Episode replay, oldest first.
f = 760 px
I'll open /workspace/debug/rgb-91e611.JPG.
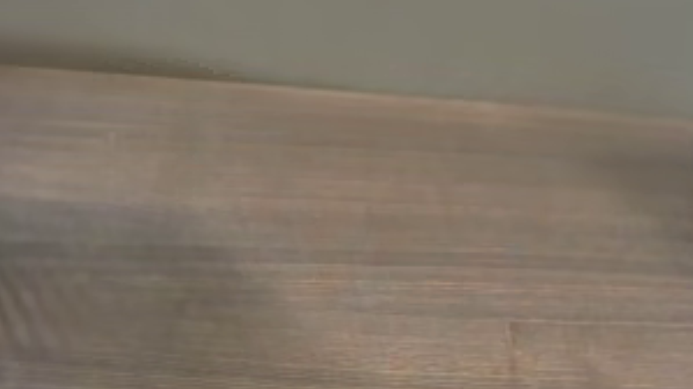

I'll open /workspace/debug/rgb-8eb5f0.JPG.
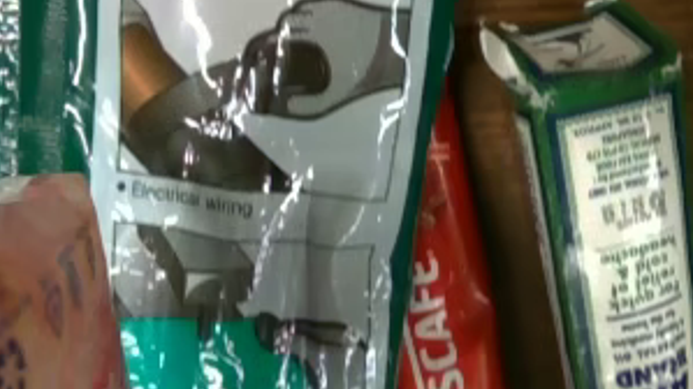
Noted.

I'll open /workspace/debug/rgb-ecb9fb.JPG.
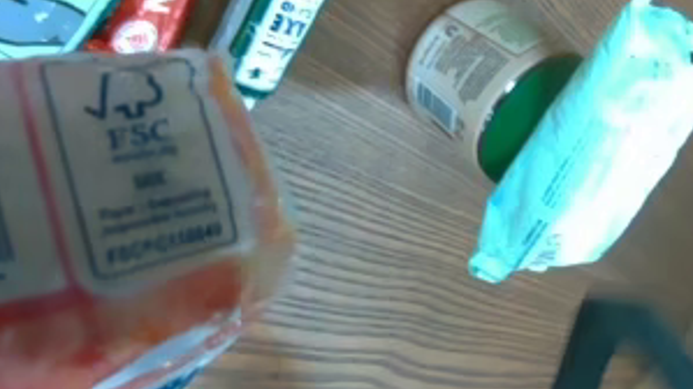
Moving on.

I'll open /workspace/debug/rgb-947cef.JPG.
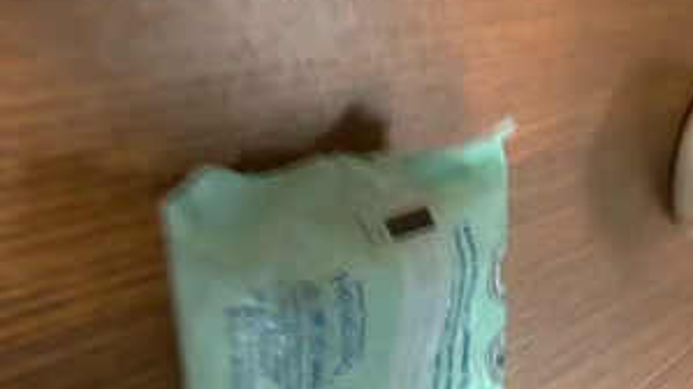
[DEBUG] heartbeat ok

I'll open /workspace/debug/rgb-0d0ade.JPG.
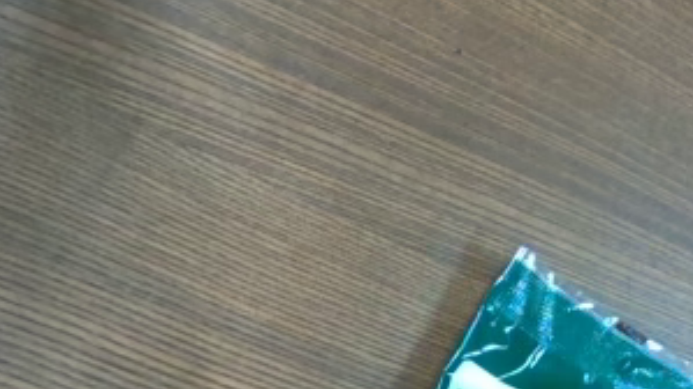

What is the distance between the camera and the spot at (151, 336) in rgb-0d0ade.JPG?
24.3 centimetres
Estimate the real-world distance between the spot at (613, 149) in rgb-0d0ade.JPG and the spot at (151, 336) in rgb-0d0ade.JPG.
19.1 centimetres
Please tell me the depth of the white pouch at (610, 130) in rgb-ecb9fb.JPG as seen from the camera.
26.8 centimetres
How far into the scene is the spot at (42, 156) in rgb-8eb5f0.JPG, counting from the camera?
14.0 centimetres
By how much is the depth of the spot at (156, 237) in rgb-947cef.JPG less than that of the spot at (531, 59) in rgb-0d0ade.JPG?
15.3 centimetres
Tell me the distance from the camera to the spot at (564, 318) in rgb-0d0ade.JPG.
28.4 centimetres
